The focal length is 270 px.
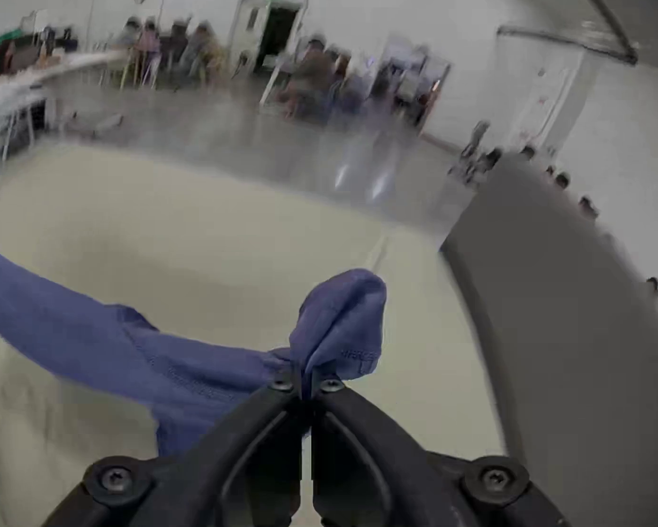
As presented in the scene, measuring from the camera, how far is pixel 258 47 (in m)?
4.656

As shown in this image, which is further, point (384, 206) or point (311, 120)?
point (311, 120)

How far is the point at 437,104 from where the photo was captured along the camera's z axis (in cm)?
558.1

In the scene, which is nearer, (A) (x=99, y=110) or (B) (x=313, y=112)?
(A) (x=99, y=110)

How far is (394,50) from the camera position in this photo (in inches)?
186.58

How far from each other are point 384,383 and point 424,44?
22.671 ft

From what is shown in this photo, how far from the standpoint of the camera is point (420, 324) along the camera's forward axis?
0.710m

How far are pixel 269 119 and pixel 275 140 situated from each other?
74.9 cm

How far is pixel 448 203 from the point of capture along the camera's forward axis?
3285mm

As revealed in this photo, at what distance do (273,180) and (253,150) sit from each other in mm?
548

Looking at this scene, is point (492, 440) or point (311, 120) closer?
point (492, 440)

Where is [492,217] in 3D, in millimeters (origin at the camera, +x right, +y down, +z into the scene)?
(560, -147, 805)

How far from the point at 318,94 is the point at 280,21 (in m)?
3.382

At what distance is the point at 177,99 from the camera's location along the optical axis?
9.313ft

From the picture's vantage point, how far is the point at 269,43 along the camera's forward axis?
4716mm

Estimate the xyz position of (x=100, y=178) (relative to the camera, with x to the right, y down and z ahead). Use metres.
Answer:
(-0.764, -0.281, 0.653)

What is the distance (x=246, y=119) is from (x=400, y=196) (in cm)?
208.7

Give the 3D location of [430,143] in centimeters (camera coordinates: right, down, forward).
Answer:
(256.2, -289.5, 594.2)

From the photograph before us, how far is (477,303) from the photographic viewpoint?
794 mm

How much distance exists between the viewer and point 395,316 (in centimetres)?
70.0

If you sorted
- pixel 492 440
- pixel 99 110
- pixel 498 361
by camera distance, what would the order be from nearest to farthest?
1. pixel 492 440
2. pixel 498 361
3. pixel 99 110

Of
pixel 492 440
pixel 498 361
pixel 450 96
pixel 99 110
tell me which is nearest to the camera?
pixel 492 440

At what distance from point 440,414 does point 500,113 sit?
7.851m
